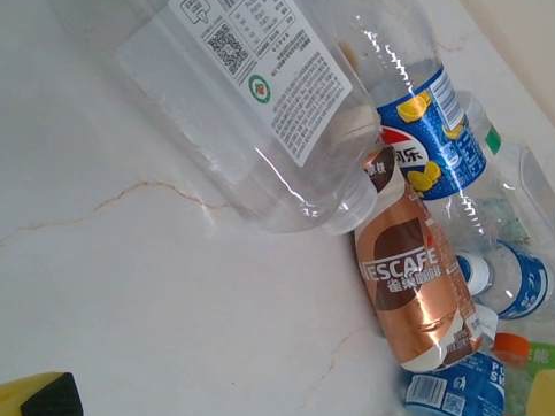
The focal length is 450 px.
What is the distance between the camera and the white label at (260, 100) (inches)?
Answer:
7.5 in
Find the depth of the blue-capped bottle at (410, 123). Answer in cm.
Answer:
27.8 cm
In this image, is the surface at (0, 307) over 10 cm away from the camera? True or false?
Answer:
true
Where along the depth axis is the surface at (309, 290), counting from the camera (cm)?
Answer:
26.8 cm
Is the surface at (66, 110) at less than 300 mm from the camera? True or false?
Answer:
true
